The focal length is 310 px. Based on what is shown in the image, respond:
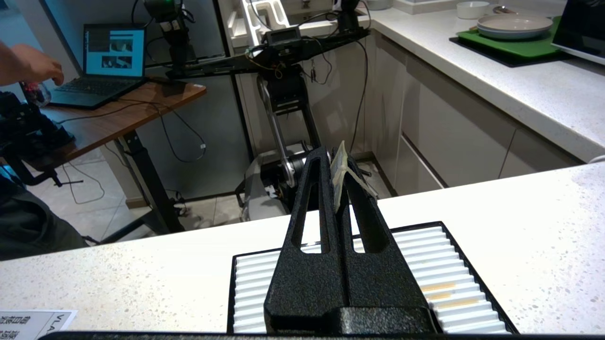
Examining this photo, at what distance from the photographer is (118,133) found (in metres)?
0.841

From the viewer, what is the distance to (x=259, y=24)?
46.00 inches

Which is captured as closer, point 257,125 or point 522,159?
point 522,159

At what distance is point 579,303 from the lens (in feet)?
0.973

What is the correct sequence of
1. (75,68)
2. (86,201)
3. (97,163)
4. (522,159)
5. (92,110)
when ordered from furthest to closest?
(97,163) > (86,201) > (75,68) > (92,110) > (522,159)

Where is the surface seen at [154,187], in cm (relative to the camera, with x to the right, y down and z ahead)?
(-62.4, 5.1, 128.3)

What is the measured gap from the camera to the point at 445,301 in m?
0.157

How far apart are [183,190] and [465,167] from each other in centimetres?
149.9

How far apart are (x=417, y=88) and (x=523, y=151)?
535 millimetres

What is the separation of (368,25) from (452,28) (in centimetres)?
38.5

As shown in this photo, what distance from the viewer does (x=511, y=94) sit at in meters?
0.662

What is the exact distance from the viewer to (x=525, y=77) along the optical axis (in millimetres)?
718

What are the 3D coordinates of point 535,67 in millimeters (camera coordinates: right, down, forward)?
(572, -267, 757)

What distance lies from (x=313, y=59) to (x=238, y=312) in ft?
4.659

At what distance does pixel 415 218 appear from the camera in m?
0.403

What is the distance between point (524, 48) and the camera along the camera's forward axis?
0.810 m

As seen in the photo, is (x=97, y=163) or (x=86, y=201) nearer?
(x=86, y=201)

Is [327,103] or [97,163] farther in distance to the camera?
[97,163]

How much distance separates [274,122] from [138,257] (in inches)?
35.54

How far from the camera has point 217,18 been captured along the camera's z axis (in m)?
1.364

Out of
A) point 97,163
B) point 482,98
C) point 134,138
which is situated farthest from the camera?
point 97,163

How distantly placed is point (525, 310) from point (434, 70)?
2.792ft

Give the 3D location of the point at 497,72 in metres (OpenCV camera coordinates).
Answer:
(0.483, -0.257, 0.764)
